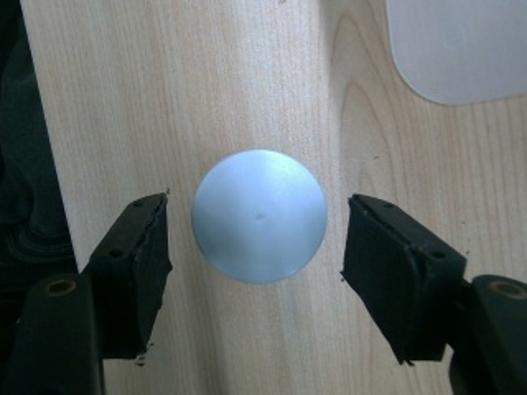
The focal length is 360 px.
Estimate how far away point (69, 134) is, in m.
0.15
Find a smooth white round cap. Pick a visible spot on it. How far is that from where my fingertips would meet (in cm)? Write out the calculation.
Where the fingertips would meet: pixel (254, 218), depth: about 11.2 cm
Smooth white round cap: pixel (259, 203), depth: about 10.6 cm
Forward = object depth - fingertip depth = 10.6 - 11.2 = -0.6 cm
Right of the fingertips: about 0.1 cm
Down from the fingertips: about -0.5 cm
Distance = sqrt(forward^2 + right^2 + down^2) = sqrt((-0.6)^2 + 0.1^2 + (-0.5)^2) = 0.8 cm
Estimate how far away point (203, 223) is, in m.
0.11
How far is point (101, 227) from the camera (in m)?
0.16
